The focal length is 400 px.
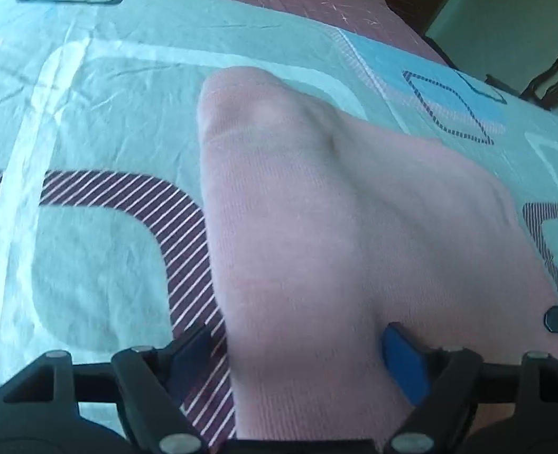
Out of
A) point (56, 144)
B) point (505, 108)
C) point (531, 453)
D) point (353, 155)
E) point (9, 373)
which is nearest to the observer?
point (531, 453)

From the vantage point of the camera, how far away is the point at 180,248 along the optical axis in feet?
0.59

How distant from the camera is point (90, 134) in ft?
0.64

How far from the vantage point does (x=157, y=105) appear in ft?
0.74

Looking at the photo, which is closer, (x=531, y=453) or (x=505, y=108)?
(x=531, y=453)

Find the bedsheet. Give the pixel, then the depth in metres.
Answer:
(96, 133), 0.196 metres

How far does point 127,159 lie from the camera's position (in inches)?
7.67

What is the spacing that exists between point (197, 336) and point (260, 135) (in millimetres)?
112

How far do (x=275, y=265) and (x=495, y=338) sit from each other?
0.13 meters

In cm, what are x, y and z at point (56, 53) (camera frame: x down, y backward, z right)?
(-11.7, -21.8, -15.1)

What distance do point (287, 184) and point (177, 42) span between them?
17.1cm

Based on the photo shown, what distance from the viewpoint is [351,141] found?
245 millimetres

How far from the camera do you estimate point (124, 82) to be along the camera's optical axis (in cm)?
22.6

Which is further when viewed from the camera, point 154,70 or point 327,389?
point 154,70

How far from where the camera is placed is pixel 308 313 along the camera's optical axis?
0.482 feet

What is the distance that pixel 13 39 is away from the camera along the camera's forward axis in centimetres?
20.9

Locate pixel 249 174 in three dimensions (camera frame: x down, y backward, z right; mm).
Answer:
(-24, -182, -14)

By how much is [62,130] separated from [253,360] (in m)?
0.16

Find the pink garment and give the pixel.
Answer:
(339, 218)
